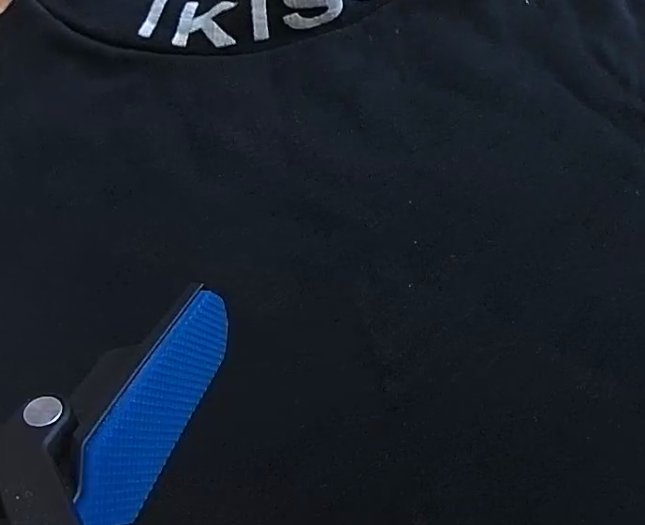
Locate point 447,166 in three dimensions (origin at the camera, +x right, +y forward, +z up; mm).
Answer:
(36, 160, 27)

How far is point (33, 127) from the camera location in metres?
0.18

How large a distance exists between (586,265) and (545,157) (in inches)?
1.37

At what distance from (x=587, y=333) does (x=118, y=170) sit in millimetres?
144

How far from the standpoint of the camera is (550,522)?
125mm

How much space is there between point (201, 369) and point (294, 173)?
0.231ft

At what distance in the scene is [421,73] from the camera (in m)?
0.17

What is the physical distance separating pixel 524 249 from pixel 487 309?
0.02 meters

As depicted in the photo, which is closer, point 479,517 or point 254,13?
point 479,517

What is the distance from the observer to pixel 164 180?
0.17 m

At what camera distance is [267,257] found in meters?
0.16

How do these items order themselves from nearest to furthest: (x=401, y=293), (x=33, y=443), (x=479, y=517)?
(x=33, y=443), (x=479, y=517), (x=401, y=293)

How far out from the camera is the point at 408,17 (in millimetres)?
179

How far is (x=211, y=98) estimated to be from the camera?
0.18 m

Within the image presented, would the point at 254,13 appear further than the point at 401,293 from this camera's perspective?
Yes

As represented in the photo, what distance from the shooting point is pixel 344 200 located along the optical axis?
16.1cm

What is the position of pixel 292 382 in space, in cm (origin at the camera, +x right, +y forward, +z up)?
(-0.8, 14.5, -3.0)
